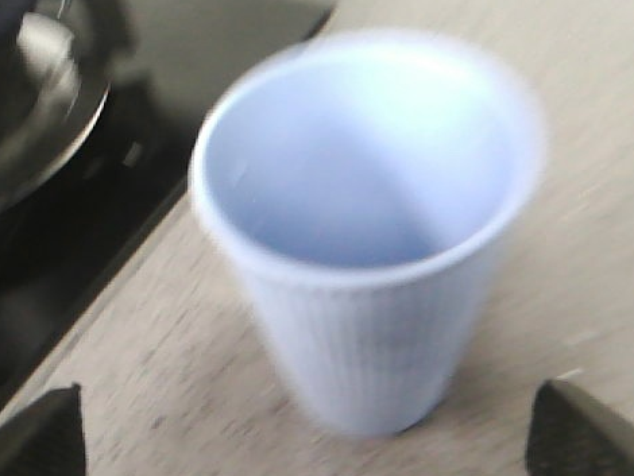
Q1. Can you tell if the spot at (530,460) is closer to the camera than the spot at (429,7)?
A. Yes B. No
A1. A

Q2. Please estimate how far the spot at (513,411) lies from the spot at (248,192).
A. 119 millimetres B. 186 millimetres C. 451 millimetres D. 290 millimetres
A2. A

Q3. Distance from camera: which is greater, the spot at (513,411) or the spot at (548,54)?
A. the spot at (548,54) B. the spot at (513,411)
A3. A

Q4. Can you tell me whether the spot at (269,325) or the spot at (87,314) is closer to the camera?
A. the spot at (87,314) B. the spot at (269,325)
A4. B

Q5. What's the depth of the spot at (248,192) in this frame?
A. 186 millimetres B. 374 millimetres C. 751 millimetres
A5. A

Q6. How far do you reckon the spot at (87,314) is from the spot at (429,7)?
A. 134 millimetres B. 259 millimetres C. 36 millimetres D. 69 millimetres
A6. B

